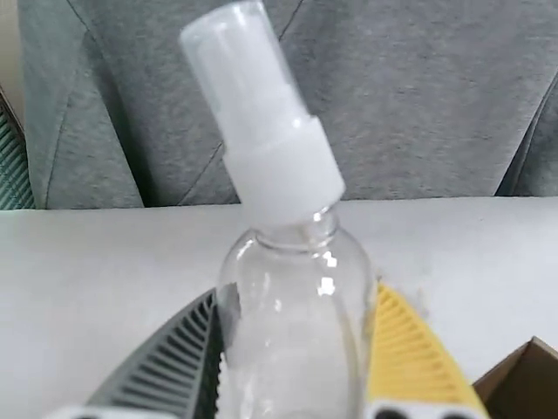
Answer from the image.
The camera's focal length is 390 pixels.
Operator: closer one? the surface at [201, 195] / the surface at [44, 395]
Robot: The surface at [44, 395]
Operator: Of the surface at [189, 371] and the surface at [75, 294], which one is farther from the camera?
Robot: The surface at [75, 294]
Operator: The surface at [36, 142] is further than the surface at [116, 394] by how much?
Robot: 22.7 centimeters
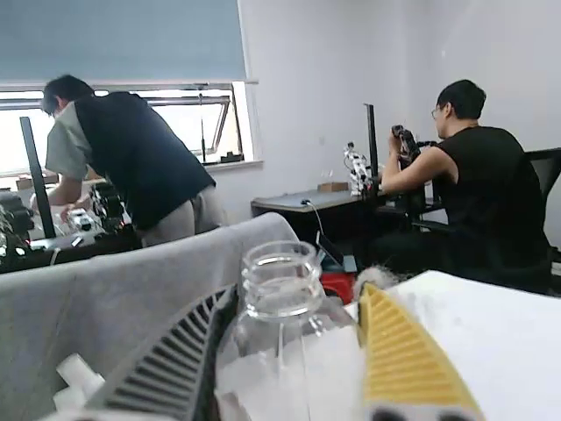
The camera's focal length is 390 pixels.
Operator: closer one? the surface at [442, 182] / the surface at [18, 222]
Robot: The surface at [18, 222]
Operator: Of the surface at [445, 178] and the surface at [334, 261], which one is farther from the camera?
Robot: The surface at [334, 261]
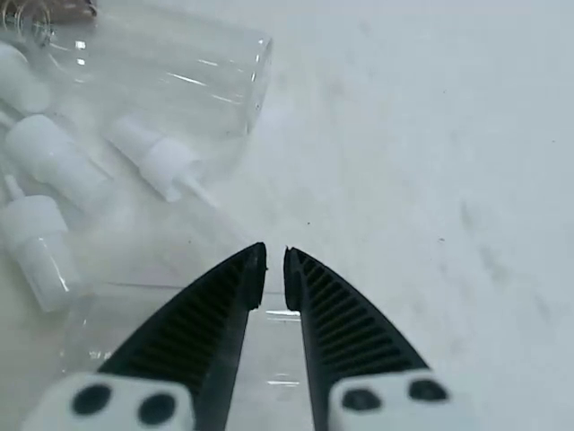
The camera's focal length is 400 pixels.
Operator: closer one? the surface at [51, 140] / the table at [430, 135]
Robot: The surface at [51, 140]
Operator: Of the surface at [125, 37] and the surface at [102, 335], which one is farther from the camera?
Robot: The surface at [125, 37]
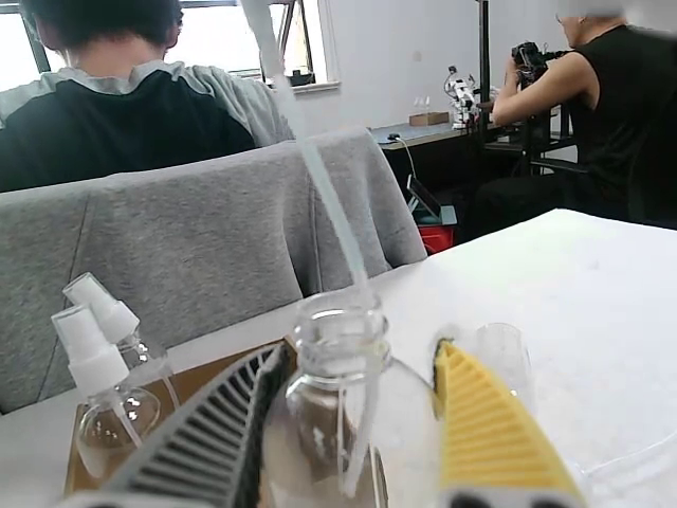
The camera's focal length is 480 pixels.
Operator: closer one? the surface at [169, 290] / the surface at [613, 349]
Robot: The surface at [613, 349]
Operator: Of the surface at [630, 267] and the surface at [407, 228], which one is farther from the camera?
Robot: The surface at [407, 228]
